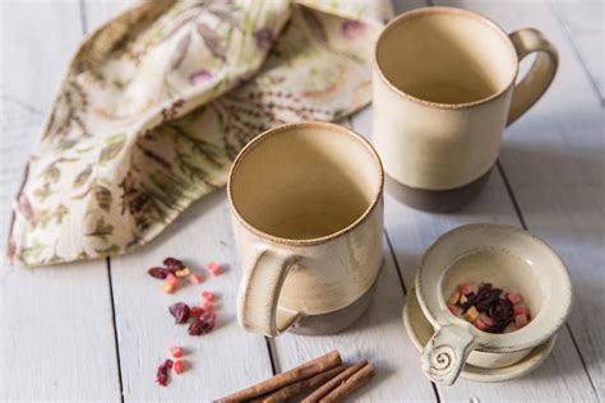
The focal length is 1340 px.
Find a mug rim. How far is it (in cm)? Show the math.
Pixel: (286, 130)
Endpoints: (227, 193), (383, 171)
Apparent span = √((383 − 227)² + (193 − 171)²) = 158 px
True span ≈ 8.6 cm
Depth = focal length × true span / apparent span = 1340 × 8.6 / 158 = 72.9 cm
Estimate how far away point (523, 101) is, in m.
0.807
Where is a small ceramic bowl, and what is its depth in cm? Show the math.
Pixel: (499, 271)
Endpoints: (421, 360), (545, 244)
Apparent span = √((545 − 421)² + (360 − 244)²) = 170 px
True span ≈ 9.5 cm
Depth = focal length × true span / apparent span = 1340 × 9.5 / 170 = 74.9 cm
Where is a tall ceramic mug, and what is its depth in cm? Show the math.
Pixel: (305, 227)
Endpoints: (300, 332), (313, 123)
Apparent span = √((313 − 300)² + (332 − 123)²) = 209 px
True span ≈ 11.6 cm
Depth = focal length × true span / apparent span = 1340 × 11.6 / 209 = 74.4 cm
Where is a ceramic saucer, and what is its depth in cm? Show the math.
Pixel: (470, 371)
Endpoints: (403, 320), (532, 370)
Apparent span = √((532 − 403)² + (370 − 320)²) = 138 px
True span ≈ 7.8 cm
Depth = focal length × true span / apparent span = 1340 × 7.8 / 138 = 75.7 cm
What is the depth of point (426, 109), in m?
0.742
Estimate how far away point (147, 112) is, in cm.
85.6
